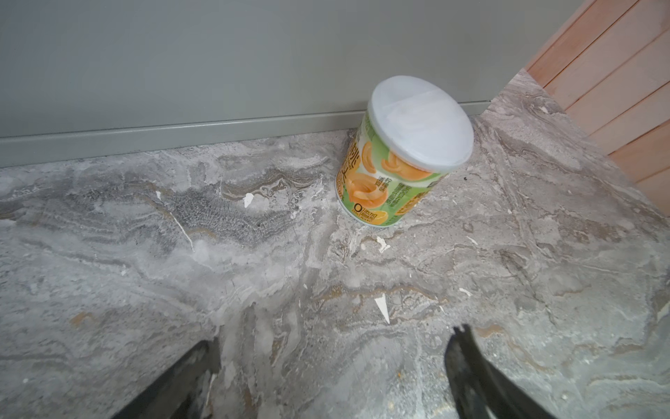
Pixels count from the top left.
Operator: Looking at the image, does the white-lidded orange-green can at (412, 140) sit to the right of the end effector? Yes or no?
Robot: yes
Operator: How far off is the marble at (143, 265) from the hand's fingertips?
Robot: approx. 5.2 in
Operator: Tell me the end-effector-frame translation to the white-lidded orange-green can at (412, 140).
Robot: 2.1 in to the right / 2.5 in up / 3.2 in forward
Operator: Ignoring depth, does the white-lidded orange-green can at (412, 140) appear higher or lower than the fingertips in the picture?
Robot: higher
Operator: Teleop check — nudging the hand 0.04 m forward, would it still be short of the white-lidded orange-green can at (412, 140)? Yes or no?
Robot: yes
